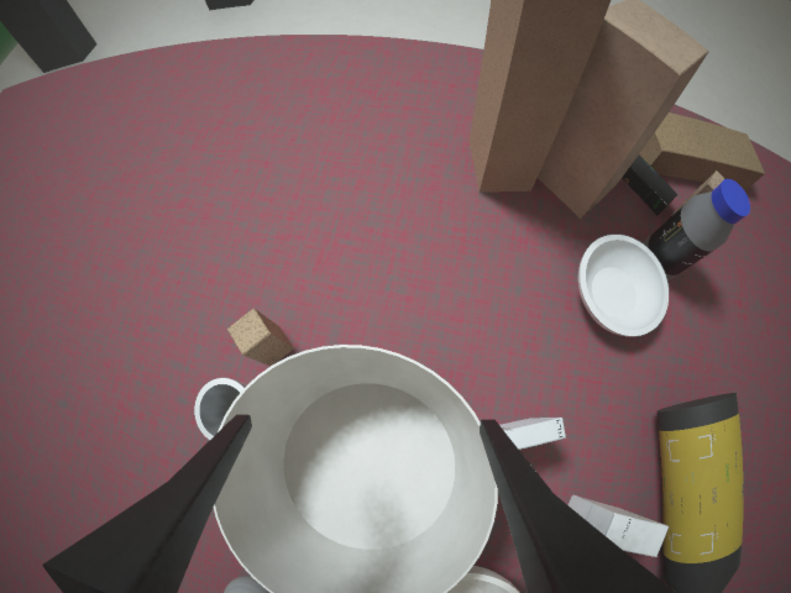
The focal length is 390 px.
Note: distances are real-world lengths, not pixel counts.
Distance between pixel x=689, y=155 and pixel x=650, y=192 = 2.6 inches
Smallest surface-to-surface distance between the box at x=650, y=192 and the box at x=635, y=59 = 0.6 inches
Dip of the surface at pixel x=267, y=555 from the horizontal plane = 85°
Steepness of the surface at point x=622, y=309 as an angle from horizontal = 1°
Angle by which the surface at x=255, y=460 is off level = 83°
